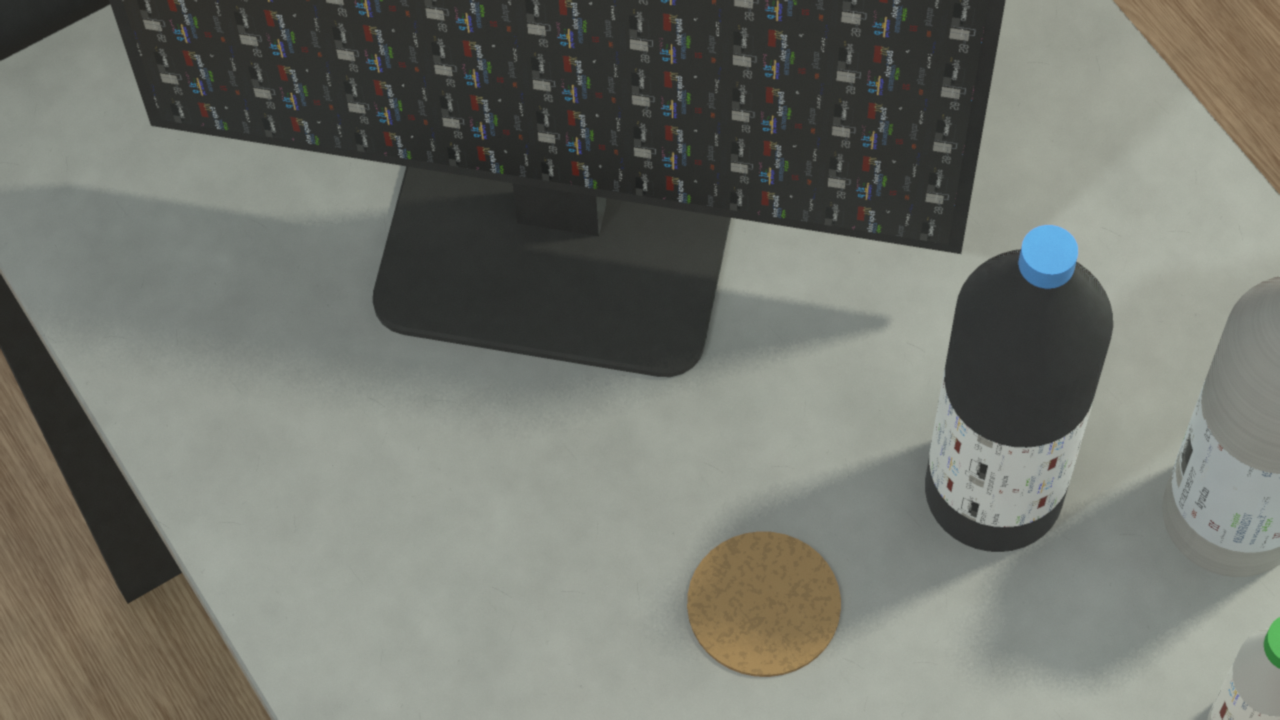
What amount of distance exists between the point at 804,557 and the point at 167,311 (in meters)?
0.449

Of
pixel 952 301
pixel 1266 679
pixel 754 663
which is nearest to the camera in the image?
pixel 1266 679

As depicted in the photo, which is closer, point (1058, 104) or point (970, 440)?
point (970, 440)

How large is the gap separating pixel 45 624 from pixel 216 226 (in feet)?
3.248

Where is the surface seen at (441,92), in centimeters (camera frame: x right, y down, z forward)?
(-12.0, -16.2, 170.0)

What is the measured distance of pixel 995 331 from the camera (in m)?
1.533

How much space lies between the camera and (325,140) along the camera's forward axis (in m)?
1.780

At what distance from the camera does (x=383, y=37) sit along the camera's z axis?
165.6 centimetres

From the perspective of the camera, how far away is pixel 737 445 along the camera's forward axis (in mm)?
1786

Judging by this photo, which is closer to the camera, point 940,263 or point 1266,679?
point 1266,679

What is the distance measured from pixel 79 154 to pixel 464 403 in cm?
32.6

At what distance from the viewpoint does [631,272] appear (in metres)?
1.832

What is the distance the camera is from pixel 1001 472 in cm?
164.4

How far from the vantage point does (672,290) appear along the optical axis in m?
1.825

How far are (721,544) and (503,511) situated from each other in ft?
0.458

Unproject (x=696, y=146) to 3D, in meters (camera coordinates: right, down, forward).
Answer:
(0.034, -0.129, 1.699)

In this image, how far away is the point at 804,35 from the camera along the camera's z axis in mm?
1569
